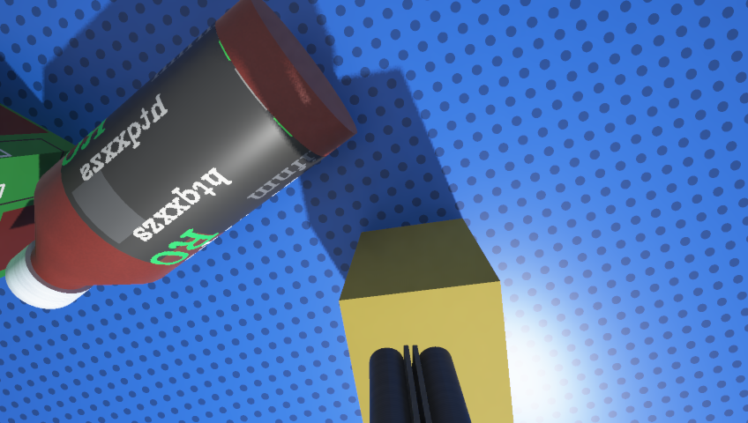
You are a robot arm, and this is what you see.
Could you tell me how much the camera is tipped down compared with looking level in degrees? 76 degrees
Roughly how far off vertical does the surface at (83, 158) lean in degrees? 53 degrees
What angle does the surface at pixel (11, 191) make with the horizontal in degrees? 90 degrees
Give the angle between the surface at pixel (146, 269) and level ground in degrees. 55 degrees
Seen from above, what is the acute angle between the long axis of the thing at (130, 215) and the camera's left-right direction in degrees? 36 degrees
